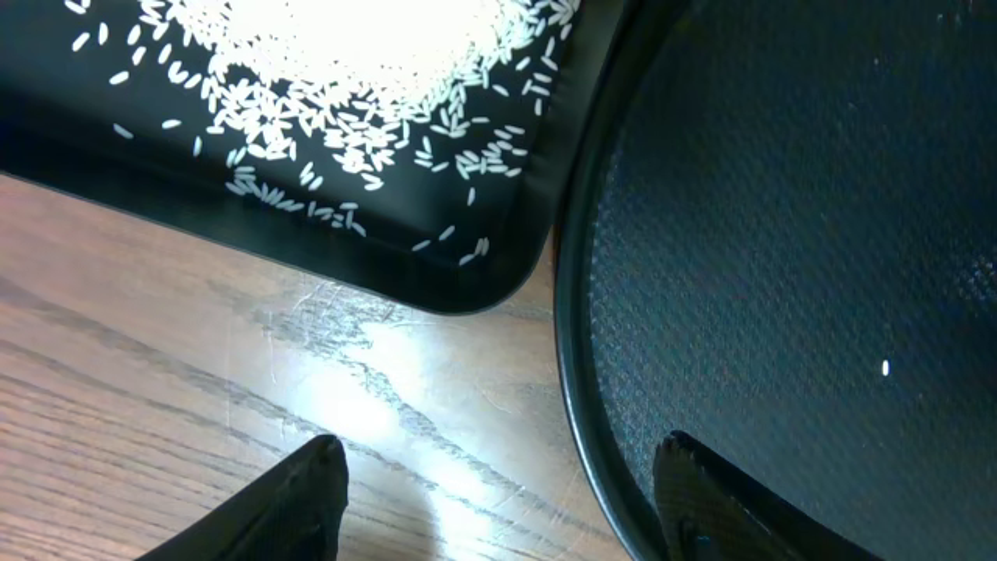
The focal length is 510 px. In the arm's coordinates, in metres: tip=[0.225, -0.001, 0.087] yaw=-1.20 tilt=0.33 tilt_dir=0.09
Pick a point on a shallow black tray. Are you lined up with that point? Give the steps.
Shallow black tray: pixel (452, 289)
Spot straight below the gripper: (473, 332)
Gap right in the picture ≈ -0.009 m
Gap up in the picture ≈ 0.019 m
Picture right, in the arm's axes = (cos(yaw), sin(yaw)) = (cos(-1.20), sin(-1.20)) = (0.362, -0.932)
Picture up, in the arm's axes = (-sin(yaw), cos(yaw)) = (0.932, 0.362)
Move = gap right × picture right + gap up × picture up = -0.009 × (0.362, -0.932) + 0.019 × (0.932, 0.362) = (0.014, 0.015) m
Goal = tip + move = (0.225, -0.001) + (0.014, 0.015) = (0.239, 0.014) m
Distance to move = √(0.014² + 0.015²) = 0.021 m
Lined up (within 0.02 m)? 0.021 ≥ 0.02, so no
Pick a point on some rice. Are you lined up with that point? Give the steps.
Rice: pixel (345, 63)
Spot straight below the gripper: (473, 332)
Gap right in the picture ≈ -0.042 m
Gap up in the picture ≈ 0.093 m
Picture right, in the arm's axes = (cos(yaw), sin(yaw)) = (cos(-1.20), sin(-1.20)) = (0.362, -0.932)
Picture up, in the arm's axes = (-sin(yaw), cos(yaw)) = (0.932, 0.362)
Move = gap right × picture right + gap up × picture up = -0.042 × (0.362, -0.932) + 0.093 × (0.932, 0.362) = (0.071, 0.073) m
Goal = tip + move = (0.225, -0.001) + (0.071, 0.073) = (0.296, 0.072) m
Distance to move = √(0.071² + 0.073²) = 0.102 m
Lined up (within 0.02 m)? 0.102 ≥ 0.02, so no
